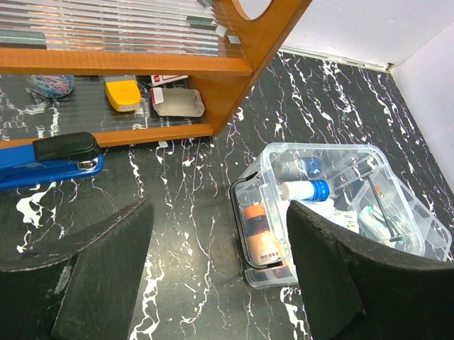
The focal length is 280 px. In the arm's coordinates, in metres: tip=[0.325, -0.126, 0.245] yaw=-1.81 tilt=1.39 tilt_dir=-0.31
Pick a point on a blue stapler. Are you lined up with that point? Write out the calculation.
Blue stapler: pixel (69, 156)
Going straight down, the gripper lands at: (147, 271)
Gap right in the picture ≈ -0.110 m
Gap up in the picture ≈ 0.108 m
Picture right, in the arm's axes = (cos(yaw), sin(yaw)) = (cos(-1.81), sin(-1.81)) = (-0.237, -0.972)
Picture up, in the arm's axes = (-sin(yaw), cos(yaw)) = (0.972, -0.237)
Move = gap right × picture right + gap up × picture up = -0.110 × (-0.237, -0.972) + 0.108 × (0.972, -0.237) = (0.131, 0.081) m
Target = tip + move = (0.325, -0.126) + (0.131, 0.081) = (0.456, -0.045) m
Length of the move = √(0.131² + 0.081²) = 0.154 m
Lined up (within 0.02 m)? 0.154 ≥ 0.02, so no
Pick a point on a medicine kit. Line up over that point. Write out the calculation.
Medicine kit: pixel (347, 183)
Going straight down, the gripper lands at: (147, 271)
Gap right in the picture ≈ 0.294 m
Gap up in the picture ≈ 0.149 m
Picture right, in the arm's axes = (cos(yaw), sin(yaw)) = (cos(-1.81), sin(-1.81)) = (-0.237, -0.972)
Picture up, in the arm's axes = (-sin(yaw), cos(yaw)) = (0.972, -0.237)
Move = gap right × picture right + gap up × picture up = 0.294 × (-0.237, -0.972) + 0.149 × (0.972, -0.237) = (0.075, -0.321) m
Target = tip + move = (0.325, -0.126) + (0.075, -0.321) = (0.400, -0.447) m
Length of the move = √(0.075² + (-0.321)²) = 0.330 m
Lined up to begin with (within 0.02 m)? 0.330 ≥ 0.02, so no
